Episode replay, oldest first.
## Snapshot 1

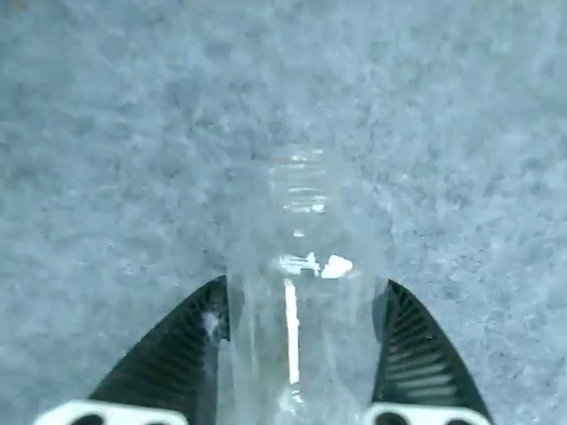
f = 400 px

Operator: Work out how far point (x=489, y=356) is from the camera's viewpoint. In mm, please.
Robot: The camera is 151 mm from point (x=489, y=356).
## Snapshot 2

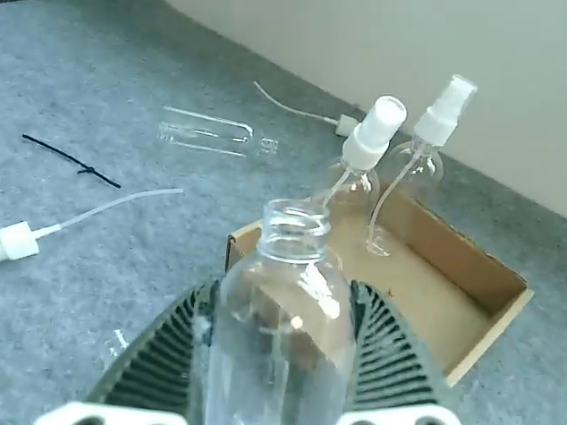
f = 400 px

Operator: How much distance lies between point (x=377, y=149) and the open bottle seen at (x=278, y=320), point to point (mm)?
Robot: It comes to 142 mm.
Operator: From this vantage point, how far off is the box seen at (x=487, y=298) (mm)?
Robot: 300 mm or so.
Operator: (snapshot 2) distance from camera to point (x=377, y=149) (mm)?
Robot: 219 mm.
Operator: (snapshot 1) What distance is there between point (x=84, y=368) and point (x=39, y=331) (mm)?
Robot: It comes to 20 mm.
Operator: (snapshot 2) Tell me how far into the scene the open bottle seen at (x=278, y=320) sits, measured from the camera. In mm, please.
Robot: I'd say 103 mm.
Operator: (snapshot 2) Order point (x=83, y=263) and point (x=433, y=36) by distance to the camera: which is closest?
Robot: The nearer one is point (x=83, y=263).
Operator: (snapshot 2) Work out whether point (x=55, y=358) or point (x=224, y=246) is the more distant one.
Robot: Point (x=224, y=246) sits farther back.
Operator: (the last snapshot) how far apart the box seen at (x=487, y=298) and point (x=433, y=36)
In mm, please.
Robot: About 277 mm.
